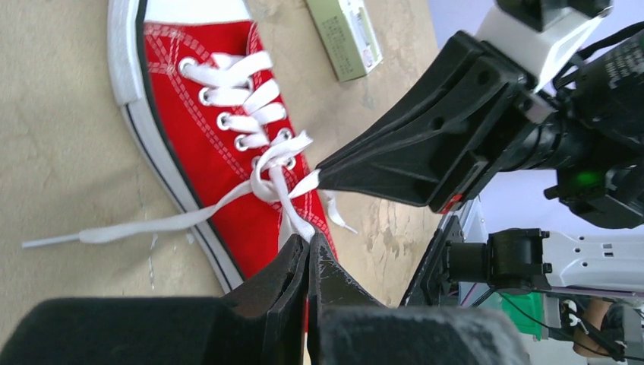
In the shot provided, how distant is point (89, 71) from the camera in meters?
0.162

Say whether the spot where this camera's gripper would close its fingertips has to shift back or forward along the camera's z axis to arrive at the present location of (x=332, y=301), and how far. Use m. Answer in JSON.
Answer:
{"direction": "back", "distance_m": 0.073}

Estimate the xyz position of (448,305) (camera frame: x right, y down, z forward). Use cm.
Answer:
(19.1, 18.7, 51.0)

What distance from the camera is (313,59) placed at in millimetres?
313

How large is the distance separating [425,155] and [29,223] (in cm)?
20.9

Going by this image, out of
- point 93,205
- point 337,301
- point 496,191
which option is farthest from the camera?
point 496,191

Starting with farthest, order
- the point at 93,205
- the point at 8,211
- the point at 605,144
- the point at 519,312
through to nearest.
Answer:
the point at 519,312, the point at 605,144, the point at 93,205, the point at 8,211

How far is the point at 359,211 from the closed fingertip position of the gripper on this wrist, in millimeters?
213

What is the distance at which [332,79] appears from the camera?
0.336 meters

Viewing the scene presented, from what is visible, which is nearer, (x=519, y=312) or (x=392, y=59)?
(x=392, y=59)

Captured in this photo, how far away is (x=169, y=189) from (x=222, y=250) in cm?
4.5

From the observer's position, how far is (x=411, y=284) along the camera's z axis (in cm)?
44.9

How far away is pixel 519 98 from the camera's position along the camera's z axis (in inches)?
6.88

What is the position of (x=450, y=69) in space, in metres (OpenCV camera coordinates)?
(0.072, -0.068, 0.189)

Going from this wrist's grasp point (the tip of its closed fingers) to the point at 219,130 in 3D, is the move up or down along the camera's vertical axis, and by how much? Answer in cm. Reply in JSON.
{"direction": "up", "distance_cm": 5.6}

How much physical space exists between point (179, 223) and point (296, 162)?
0.248 feet

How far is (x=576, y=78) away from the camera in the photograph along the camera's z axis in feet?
0.686

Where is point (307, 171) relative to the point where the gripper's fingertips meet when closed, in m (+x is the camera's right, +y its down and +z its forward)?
(-0.004, -0.034, 0.057)

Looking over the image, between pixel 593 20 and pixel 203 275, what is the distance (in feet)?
0.828

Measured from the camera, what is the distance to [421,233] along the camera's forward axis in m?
0.490

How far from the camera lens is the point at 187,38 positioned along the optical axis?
16.3 cm

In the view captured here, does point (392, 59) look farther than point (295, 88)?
Yes

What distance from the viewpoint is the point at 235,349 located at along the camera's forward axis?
0.132ft

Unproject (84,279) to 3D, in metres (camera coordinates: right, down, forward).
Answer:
(-0.115, 0.044, 0.153)

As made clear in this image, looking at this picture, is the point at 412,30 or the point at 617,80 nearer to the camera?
the point at 617,80

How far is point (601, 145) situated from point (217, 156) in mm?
268

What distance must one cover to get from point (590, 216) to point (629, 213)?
0.073 feet
